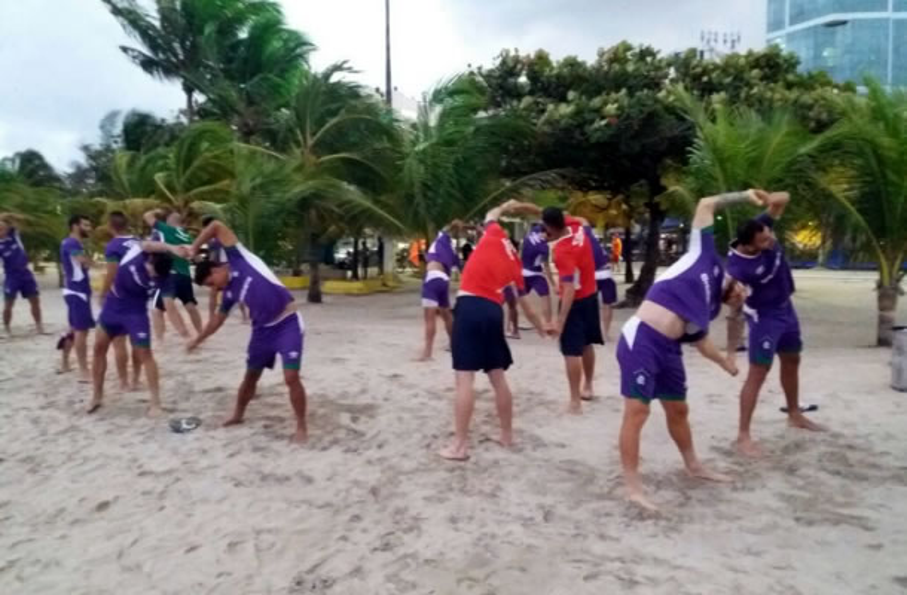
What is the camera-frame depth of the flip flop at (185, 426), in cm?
607.2
